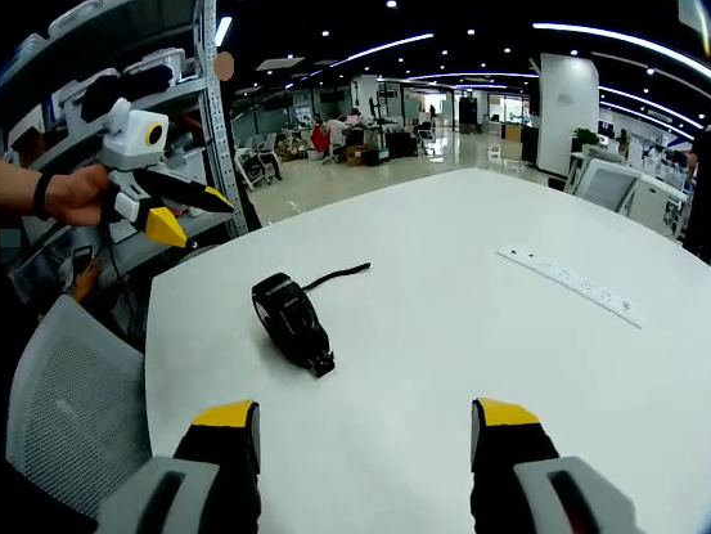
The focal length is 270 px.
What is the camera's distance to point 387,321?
1.056 feet

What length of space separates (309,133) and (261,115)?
1233mm

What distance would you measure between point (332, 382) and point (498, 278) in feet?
0.913

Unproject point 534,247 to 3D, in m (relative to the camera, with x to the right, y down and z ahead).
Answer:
(0.332, -0.039, 0.429)

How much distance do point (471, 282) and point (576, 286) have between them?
0.598ft

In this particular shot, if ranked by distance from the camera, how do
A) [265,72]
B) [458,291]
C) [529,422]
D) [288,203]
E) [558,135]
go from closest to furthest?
[529,422] → [458,291] → [288,203] → [558,135] → [265,72]

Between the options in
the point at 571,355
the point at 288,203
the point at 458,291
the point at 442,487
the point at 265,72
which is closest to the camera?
the point at 442,487

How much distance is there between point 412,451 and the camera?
0.183 meters

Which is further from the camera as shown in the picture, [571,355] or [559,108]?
[559,108]

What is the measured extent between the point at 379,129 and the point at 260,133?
2.728 m

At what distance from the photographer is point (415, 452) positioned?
0.595ft

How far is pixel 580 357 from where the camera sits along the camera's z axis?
0.219 m

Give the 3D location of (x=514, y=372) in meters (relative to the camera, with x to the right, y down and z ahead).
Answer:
(0.162, 0.107, 0.229)

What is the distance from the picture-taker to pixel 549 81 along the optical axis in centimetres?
327.9

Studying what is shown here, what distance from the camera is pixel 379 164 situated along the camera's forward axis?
4496 millimetres

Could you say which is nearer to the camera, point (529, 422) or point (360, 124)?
point (529, 422)

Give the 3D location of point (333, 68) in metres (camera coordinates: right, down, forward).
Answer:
(-0.567, -4.627, 5.119)

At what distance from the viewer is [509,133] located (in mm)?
4666

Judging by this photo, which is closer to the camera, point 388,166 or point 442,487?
point 442,487

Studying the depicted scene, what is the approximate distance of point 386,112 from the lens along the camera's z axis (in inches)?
208.31

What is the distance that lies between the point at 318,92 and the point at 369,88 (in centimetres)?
119.6

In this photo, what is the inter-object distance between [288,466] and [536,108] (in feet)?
20.396

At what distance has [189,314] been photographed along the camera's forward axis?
0.374m
